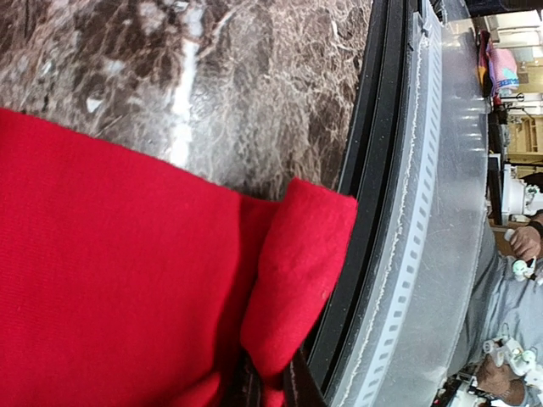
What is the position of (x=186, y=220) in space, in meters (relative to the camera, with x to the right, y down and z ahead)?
(-0.021, 0.004, 0.075)

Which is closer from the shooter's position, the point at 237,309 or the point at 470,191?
the point at 237,309

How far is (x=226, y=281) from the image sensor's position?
0.08 metres

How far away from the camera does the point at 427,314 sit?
237mm

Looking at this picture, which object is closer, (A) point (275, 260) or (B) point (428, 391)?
(A) point (275, 260)

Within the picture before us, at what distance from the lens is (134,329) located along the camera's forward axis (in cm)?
6.5

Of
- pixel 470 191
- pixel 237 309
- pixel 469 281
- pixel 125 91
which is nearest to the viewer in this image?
pixel 125 91

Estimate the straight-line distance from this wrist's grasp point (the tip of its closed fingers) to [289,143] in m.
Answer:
0.08

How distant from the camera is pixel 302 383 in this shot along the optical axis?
6.4cm

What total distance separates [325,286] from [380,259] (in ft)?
0.32

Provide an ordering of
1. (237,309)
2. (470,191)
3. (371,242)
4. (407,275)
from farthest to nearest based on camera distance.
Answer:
(470,191), (407,275), (371,242), (237,309)

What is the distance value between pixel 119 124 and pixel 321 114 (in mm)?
81

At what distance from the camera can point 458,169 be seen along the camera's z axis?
0.28m

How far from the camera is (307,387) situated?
62 millimetres

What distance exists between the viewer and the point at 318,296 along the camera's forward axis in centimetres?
7.7

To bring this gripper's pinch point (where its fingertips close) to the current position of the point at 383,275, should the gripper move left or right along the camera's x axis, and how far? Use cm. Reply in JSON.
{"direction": "right", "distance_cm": 6.7}

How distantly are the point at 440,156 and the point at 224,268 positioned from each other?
0.735 ft

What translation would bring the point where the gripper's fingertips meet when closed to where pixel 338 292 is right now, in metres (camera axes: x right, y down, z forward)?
(0.034, -0.009, 0.044)

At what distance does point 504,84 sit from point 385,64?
530mm

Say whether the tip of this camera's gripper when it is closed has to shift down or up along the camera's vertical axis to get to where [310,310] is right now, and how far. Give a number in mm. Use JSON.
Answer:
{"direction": "up", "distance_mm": 23}

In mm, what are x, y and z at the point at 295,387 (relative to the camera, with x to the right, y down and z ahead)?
(8, 46, 63)

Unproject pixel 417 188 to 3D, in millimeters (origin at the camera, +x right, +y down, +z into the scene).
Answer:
(106, -11, 184)

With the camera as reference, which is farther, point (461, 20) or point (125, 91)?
point (461, 20)

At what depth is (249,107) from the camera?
93mm

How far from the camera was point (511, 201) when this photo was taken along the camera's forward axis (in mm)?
642

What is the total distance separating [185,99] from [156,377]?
80 mm

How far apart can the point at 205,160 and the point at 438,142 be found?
21.5 centimetres
